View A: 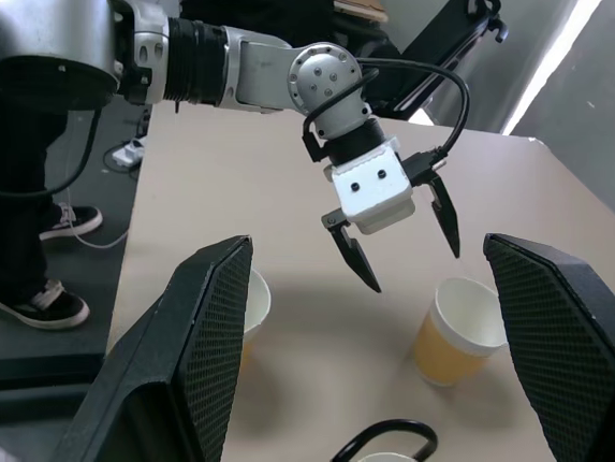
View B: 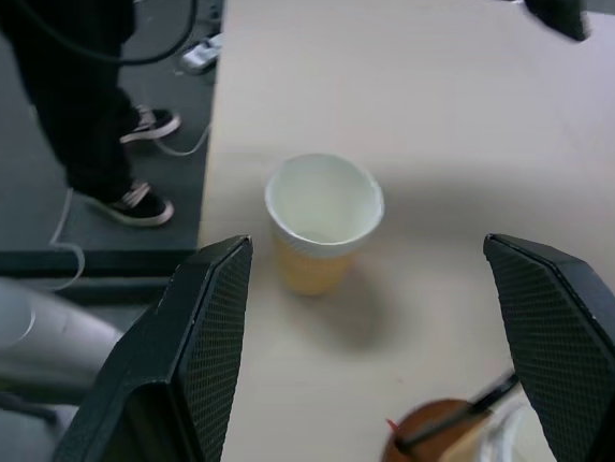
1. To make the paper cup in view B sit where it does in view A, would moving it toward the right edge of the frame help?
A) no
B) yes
B
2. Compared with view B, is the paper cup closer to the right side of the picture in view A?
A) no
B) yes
B
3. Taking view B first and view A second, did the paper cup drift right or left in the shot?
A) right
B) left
A
